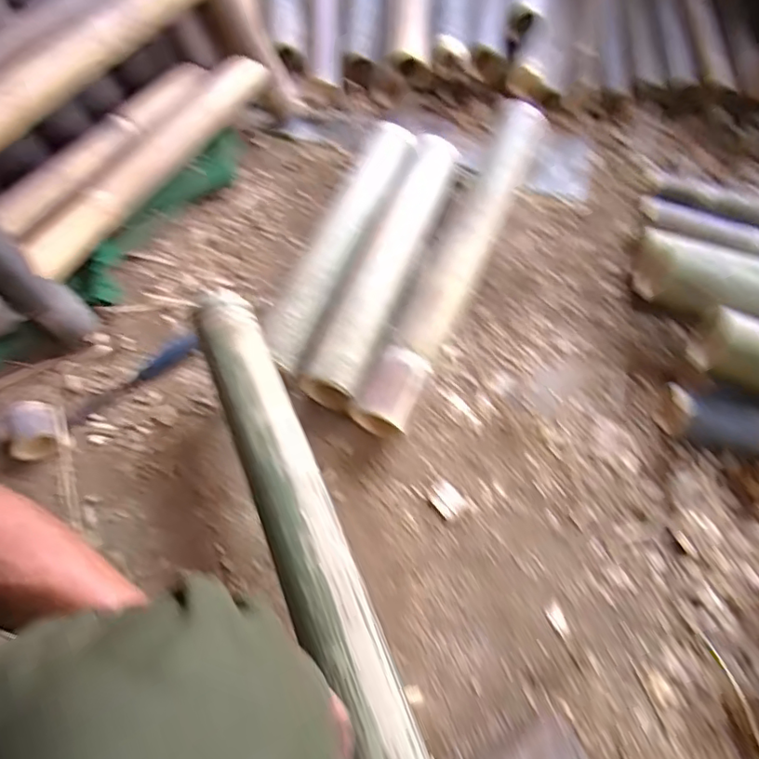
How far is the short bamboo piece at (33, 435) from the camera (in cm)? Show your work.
Endpoints: (33, 400), (33, 462)
Physical span ≈ 7.8 cm
Apparent span = 462 - 400 = 62 px
Focal length ≈ 540 px
Distance = focal length × physical span / apparent span = 540 × 7.8 / 62 = 67.9 cm
